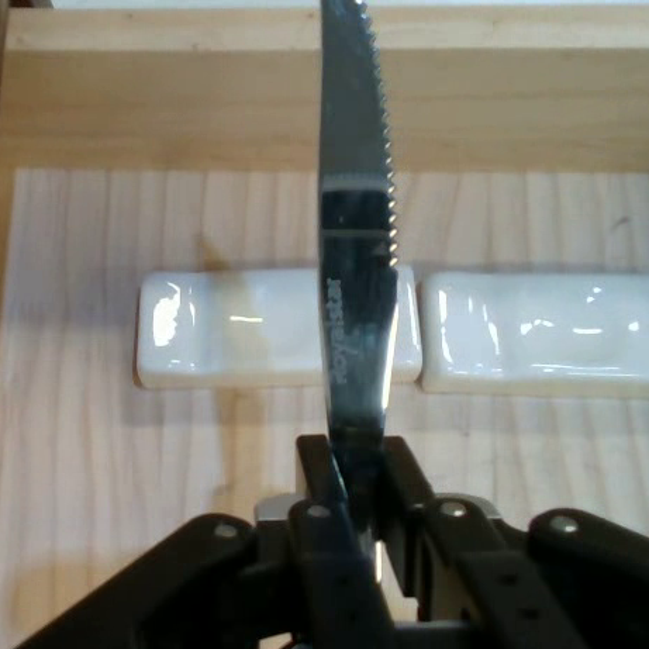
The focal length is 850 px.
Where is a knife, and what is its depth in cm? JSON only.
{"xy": [358, 275], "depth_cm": 16.6}
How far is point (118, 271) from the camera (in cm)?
36.5
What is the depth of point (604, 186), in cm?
35.4
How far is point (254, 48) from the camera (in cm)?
30.2
